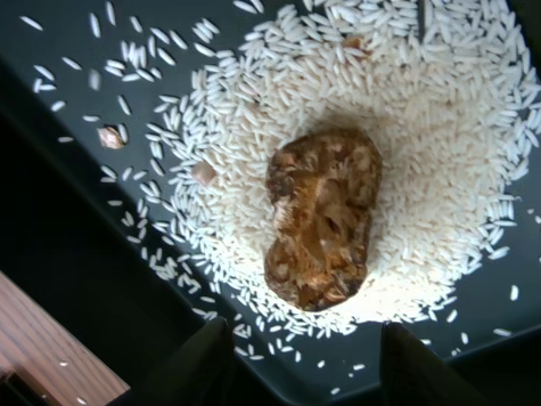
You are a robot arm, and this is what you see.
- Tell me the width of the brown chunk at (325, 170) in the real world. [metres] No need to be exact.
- approximately 0.03m
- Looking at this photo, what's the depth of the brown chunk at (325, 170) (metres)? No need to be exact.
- approximately 0.11m
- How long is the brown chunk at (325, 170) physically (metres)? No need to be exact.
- approximately 0.06m
